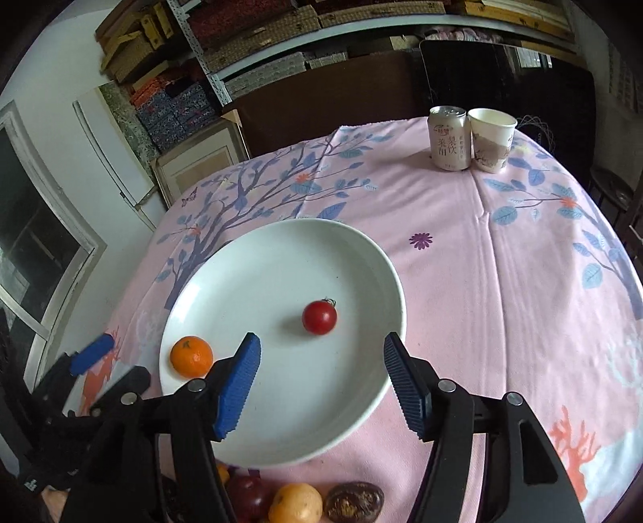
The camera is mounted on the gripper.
Query: Estimate the depth separation of the pink patterned tablecloth at (502, 282) relative to the point at (327, 424).
Result: 32 millimetres
Query: I want to know how far the point at (308, 337) is from the camera.
Result: 219 millimetres
Query: the camera and the point at (385, 114) less than 2000 millimetres apart?
Result: yep
Query: How far into the scene is the little red cherry tomato at (320, 317), counting from the camera?
Result: 203 millimetres
Query: Which is closer to where the photo was taken from, the point at (285, 395) or the point at (136, 156)?
Result: the point at (285, 395)
Query: What distance separates the point at (179, 309) from the camera?
Result: 259 millimetres
Query: Give me the range from the camera to the point at (276, 106).
Result: 922 millimetres
